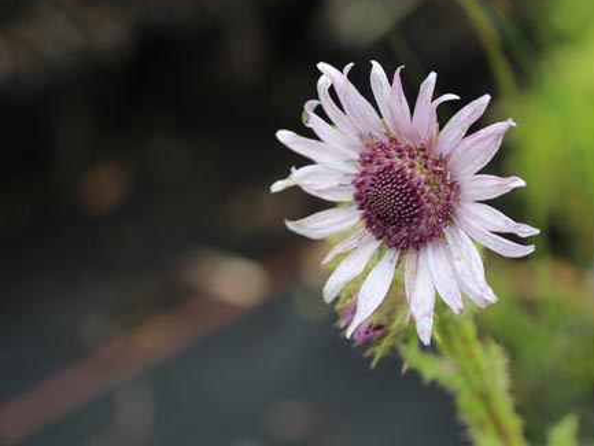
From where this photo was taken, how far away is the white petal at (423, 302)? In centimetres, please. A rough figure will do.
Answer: roughly 32 centimetres
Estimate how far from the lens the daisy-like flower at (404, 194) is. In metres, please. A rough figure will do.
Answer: roughly 0.35 metres
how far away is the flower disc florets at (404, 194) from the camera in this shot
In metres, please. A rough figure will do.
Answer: roughly 0.35 metres
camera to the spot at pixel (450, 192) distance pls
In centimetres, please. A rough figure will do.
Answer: roughly 34 centimetres
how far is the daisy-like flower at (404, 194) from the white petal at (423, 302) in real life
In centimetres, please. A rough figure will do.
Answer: roughly 4 centimetres
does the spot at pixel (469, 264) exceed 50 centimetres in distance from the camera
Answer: no
